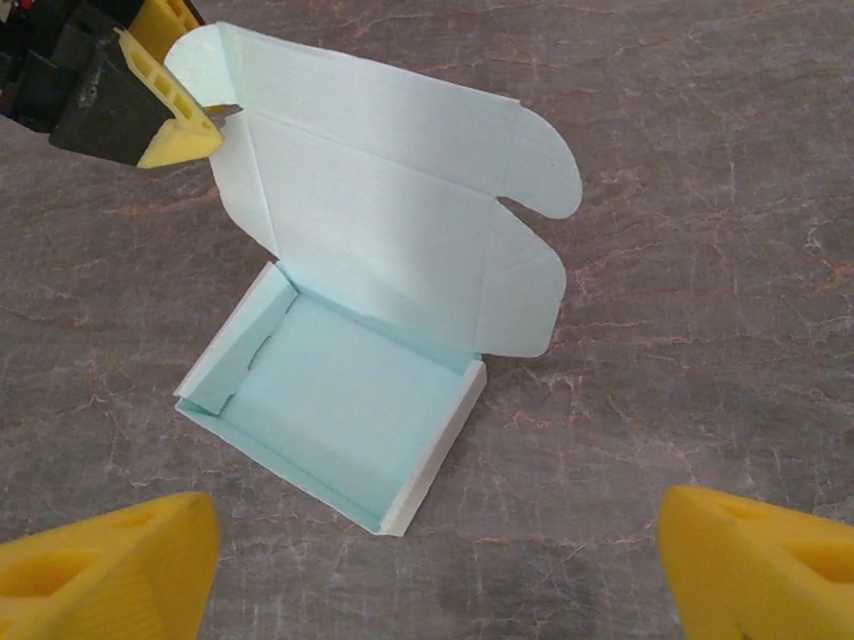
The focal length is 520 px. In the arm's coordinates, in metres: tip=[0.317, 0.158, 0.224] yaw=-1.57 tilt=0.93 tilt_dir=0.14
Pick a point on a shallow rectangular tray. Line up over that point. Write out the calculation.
Shallow rectangular tray: pixel (347, 400)
Where the gripper would land: (502, 552)
Error right in the picture ≈ -0.091 m
Error up in the picture ≈ 0.088 m
Picture right, in the arm's axes = (cos(yaw), sin(yaw)) = (cos(-1.57), sin(-1.57)) = (0.001, -1.000)
Picture up, in the arm's axes = (-sin(yaw), cos(yaw)) = (1.000, 0.001)
Move = error right × picture right + error up × picture up = -0.091 × (0.001, -1.000) + 0.088 × (1.000, 0.001) = (0.088, 0.091) m
Target = tip + move = (0.317, 0.158) + (0.088, 0.091) = (0.405, 0.249) m
Length of the move = √(0.088² + 0.091²) = 0.127 m
Lined up before moving (within 0.02 m)? 0.127 ≥ 0.02, so no
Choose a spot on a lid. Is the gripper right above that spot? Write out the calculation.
Lid: pixel (387, 174)
Where the gripper would land: (502, 552)
Error right in the picture ≈ -0.033 m
Error up in the picture ≈ 0.146 m
Picture right, in the arm's axes = (cos(yaw), sin(yaw)) = (cos(-1.57), sin(-1.57)) = (0.001, -1.000)
Picture up, in the arm's axes = (-sin(yaw), cos(yaw)) = (1.000, 0.001)
Move = error right × picture right + error up × picture up = -0.033 × (0.001, -1.000) + 0.146 × (1.000, 0.001) = (0.146, 0.033) m
Target = tip + move = (0.317, 0.158) + (0.146, 0.033) = (0.463, 0.191) m
Length of the move = √(0.146² + 0.033²) = 0.150 m
Lined up (within 0.02 m)? 0.150 ≥ 0.02, so no
